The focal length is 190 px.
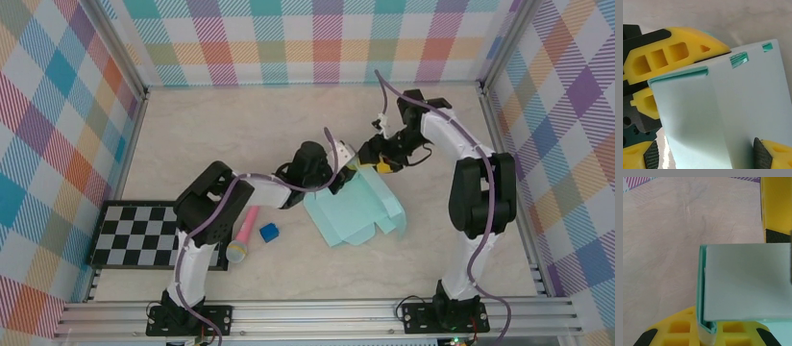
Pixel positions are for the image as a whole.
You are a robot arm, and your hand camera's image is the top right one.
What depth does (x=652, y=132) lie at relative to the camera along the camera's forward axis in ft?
0.497

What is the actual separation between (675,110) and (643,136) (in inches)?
2.60

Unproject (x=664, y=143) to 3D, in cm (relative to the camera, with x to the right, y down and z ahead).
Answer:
(-7.9, 10.9, 34.2)

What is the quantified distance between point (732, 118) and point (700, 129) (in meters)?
0.015

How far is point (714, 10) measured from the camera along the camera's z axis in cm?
18.7

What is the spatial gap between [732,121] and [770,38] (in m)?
0.108

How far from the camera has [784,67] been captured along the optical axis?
164 millimetres

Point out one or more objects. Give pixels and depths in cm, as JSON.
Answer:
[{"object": "panel", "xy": [741, 107], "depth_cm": 9.1}]

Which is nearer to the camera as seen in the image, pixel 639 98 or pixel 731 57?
pixel 731 57

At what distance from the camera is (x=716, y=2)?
18.3 cm

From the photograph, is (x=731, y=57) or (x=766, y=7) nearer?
(x=731, y=57)

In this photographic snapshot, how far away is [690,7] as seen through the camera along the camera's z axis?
0.670 ft

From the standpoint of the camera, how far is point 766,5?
0.510 ft

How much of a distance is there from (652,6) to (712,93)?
0.691 ft

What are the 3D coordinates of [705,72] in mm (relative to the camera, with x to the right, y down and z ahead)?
(-1, -5, 74)

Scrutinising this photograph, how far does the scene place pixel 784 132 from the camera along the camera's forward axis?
5.62 inches

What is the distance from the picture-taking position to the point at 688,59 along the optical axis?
110mm
